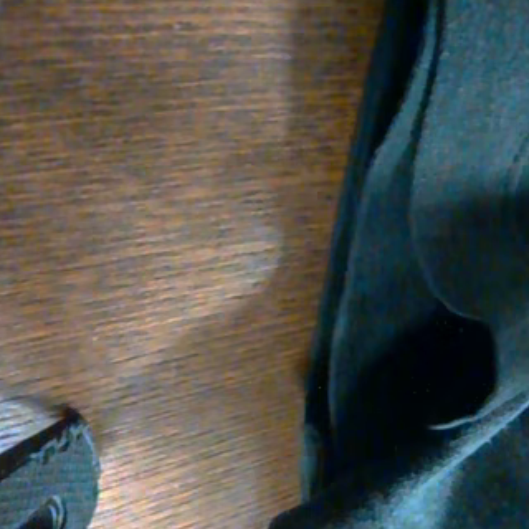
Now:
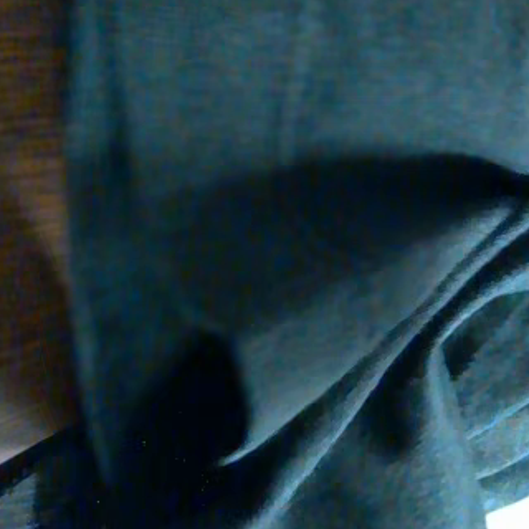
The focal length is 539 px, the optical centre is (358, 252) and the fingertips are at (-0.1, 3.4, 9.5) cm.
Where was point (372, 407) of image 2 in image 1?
out of view
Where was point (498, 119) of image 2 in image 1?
out of view
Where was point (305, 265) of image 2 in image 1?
[528, 276]
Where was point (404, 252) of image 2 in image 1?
out of view
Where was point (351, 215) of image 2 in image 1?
out of view
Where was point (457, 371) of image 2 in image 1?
out of view
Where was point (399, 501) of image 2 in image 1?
out of view
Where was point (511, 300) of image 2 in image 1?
out of view
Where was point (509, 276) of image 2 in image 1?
out of view
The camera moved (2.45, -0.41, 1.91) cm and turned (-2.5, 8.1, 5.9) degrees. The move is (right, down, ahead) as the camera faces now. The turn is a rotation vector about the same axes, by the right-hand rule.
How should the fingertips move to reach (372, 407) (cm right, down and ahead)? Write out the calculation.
In image 1: out of view, so can't triangulate
Depth ≈ 9.6 cm
Right of the camera = (x − centre x) × depth / focal length = (372 − 358) × 9.6 / 539 = 0.2 cm
Down from the camera = (y − centre y) × depth / focal length = (407 − 252) × 9.6 / 539 = 2.8 cm
Offset = (right, down, depth) − fingertips = (0.2, 2.8, 9.6) − (-0.1, 3.4, 9.5) = (0.3, -0.6, 0.1) cm
Between the fingers? yes
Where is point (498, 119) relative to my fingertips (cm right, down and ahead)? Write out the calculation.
In image 1: out of view, so can't triangulate
Depth ≈ 8.9 cm
Right of the camera = (x − centre x) × depth / focal length = (498 − 358) × 8.9 / 539 = 2.3 cm
Down from the camera = (y − centre y) × depth / focal length = (119 − 252) × 8.9 / 539 = -2.2 cm
Offset = (right, down, depth) − fingertips = (2.3, -2.2, 8.9) − (-0.1, 3.4, 9.5) = (2.4, -5.6, -0.6) cm
Between the fingers? no
